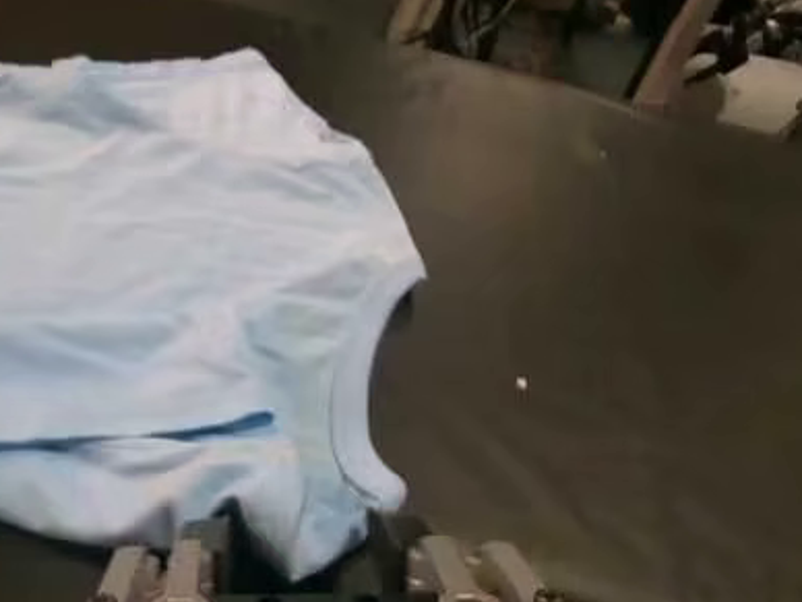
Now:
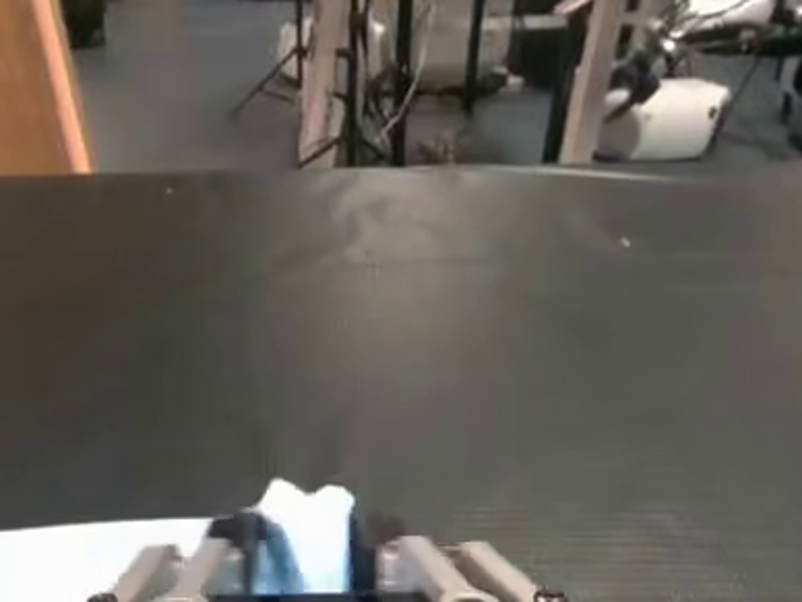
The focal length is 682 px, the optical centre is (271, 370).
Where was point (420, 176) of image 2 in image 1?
[477, 70]
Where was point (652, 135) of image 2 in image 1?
[735, 112]
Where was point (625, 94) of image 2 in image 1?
[713, 59]
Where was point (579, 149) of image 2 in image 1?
[649, 99]
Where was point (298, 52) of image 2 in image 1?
out of view
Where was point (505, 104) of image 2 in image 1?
[606, 43]
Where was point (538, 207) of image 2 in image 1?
[552, 116]
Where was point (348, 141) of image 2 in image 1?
[437, 38]
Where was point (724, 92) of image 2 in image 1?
out of view
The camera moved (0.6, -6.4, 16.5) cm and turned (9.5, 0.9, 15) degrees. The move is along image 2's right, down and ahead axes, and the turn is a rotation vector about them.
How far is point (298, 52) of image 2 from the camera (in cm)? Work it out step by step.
Match in image 1: out of view, so can't triangulate
Depth ≈ 314.8 cm
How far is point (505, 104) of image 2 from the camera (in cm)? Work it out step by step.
Match in image 1: (606, 43)
Lens distortion: small
Without the rotation = (606, 43) rotated by (-9.5, -0.9, -15) degrees = (496, 107)
Parallax in x = 496 − 505 = -9 px, too small to triangulate
Depth ≈ 320.4 cm
